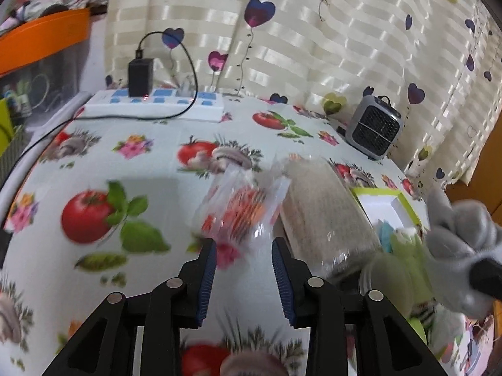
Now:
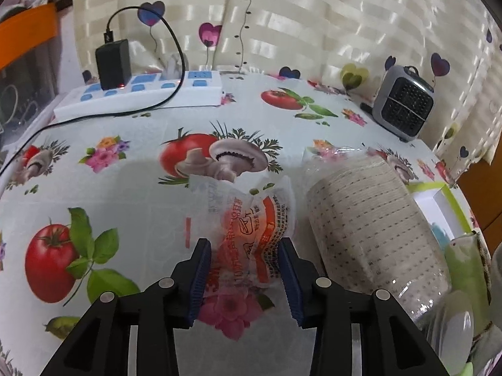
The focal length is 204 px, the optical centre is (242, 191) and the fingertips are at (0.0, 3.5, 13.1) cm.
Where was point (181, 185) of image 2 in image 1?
[193, 173]
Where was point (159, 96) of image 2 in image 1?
[175, 109]
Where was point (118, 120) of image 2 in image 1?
[142, 123]
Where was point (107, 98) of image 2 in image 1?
[133, 104]
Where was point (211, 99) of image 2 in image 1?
[214, 116]
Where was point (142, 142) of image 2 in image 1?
[163, 142]
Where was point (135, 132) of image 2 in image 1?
[157, 134]
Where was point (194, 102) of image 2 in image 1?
[201, 117]
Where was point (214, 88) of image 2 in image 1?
[217, 108]
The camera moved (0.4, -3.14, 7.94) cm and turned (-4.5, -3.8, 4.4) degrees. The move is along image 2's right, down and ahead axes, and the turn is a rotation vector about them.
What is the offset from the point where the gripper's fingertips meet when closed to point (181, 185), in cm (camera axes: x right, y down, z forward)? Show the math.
In image 1: (193, 173)
Lens distortion: small
With the camera's turn undone = (193, 173) rotated by (4.5, 3.8, -4.4) degrees = (205, 160)
Shift in y = 160 - 185 = -25 px
Pixels from centre = 160 - 191 = -31 px
Depth = (focal length * move down - pixels from centre * move ahead) / shift = (204 * (-3.14) - (-31) * 7.94) / (-25) = (-640.56 - (-246.14)) / (-25) = -394.42 / (-25) = 15.8 cm
Right of the camera ≈ -4.9 cm
Down from the camera ≈ -0.5 cm
Offset = (right, down, depth) - fingertips = (-4.9, -0.5, 15.8) - (0.0, 3.5, 13.1) = (-4.9, -4.0, 2.7) cm
Between the fingers? no
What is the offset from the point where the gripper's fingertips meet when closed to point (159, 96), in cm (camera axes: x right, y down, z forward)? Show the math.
In image 1: (175, 109)
Lens distortion: too large to triangulate
Depth ≈ 22.3 cm
Right of the camera ≈ -10.5 cm
Down from the camera ≈ -12.1 cm
Offset = (right, down, depth) - fingertips = (-10.5, -12.1, 22.3) - (0.0, 3.5, 13.1) = (-10.5, -15.6, 9.2) cm
Between the fingers? no
